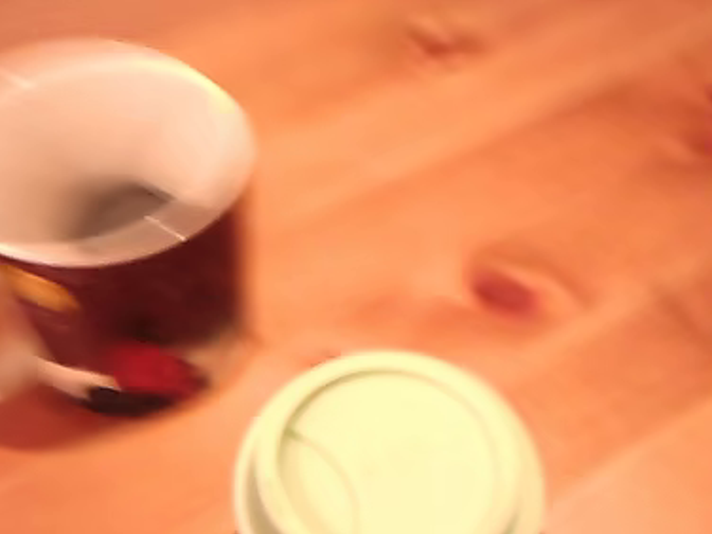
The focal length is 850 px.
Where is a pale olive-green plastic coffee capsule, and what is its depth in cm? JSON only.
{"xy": [391, 487], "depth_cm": 9.3}
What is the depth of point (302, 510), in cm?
9.1
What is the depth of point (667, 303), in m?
0.297
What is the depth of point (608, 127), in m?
0.355
